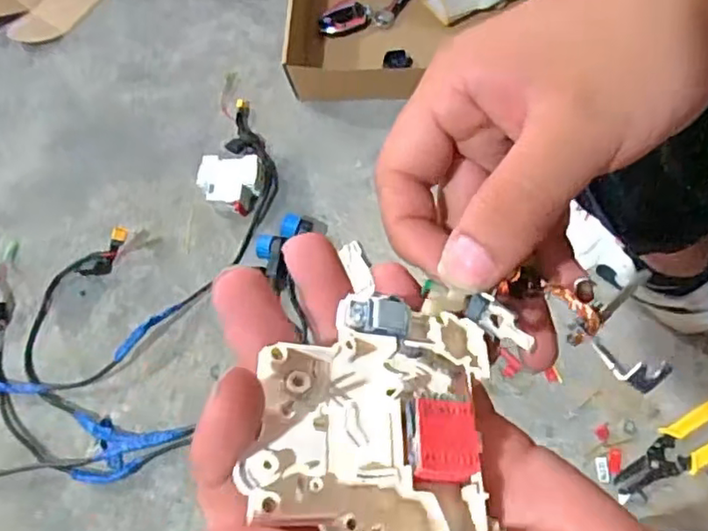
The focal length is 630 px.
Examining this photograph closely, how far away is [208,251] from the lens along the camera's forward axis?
848mm

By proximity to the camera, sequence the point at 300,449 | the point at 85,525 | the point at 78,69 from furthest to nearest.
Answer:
1. the point at 78,69
2. the point at 85,525
3. the point at 300,449

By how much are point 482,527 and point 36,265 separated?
85.3 centimetres

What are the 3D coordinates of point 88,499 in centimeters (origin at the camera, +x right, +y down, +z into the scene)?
(-29.7, 26.5, 76.1)

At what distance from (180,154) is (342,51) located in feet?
0.875

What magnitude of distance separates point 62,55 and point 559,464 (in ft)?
3.269

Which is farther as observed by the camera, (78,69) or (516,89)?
(78,69)

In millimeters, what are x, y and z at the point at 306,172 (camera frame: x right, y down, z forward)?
(-63, -128, 866)

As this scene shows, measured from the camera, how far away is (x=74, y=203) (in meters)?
0.887

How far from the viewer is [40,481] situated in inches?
30.99

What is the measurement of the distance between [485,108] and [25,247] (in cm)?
84.2

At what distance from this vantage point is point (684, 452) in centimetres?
65.5

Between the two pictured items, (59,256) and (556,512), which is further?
(59,256)

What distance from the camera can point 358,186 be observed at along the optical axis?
2.778ft

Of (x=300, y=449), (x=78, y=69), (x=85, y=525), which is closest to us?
(x=300, y=449)

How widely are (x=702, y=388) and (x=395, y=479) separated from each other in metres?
0.655

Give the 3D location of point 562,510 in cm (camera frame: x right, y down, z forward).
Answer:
(5.7, 6.7, 16.8)

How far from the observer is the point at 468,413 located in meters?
0.171

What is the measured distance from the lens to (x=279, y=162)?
0.870 m

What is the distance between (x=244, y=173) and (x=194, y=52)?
0.210 m

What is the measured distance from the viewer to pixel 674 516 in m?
0.640

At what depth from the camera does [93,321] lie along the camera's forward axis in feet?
2.761

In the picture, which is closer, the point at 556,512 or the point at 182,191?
the point at 556,512
